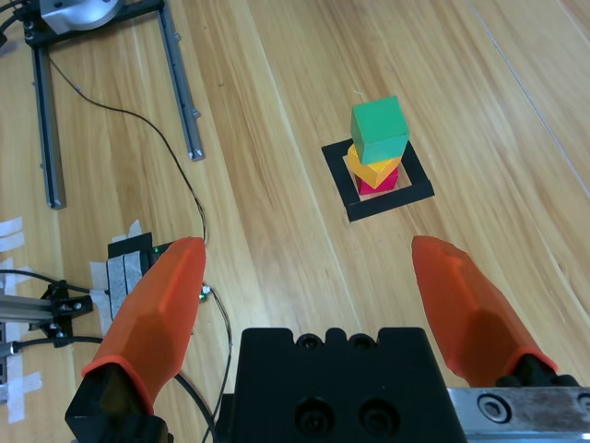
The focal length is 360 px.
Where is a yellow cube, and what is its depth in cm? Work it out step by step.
Position in the image: (373, 173)
Edge pixels: (347, 161), (389, 173)
Size in the image = √((389 - 347)² + (173 - 161)²) = 44 px
Real size ≈ 4.4 cm
Depth = focal length · real size / size in the image = 360 · 4.4 / 44 = 36.0 cm
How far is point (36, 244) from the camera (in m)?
0.446
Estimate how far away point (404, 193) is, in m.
0.415
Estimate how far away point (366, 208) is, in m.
0.415
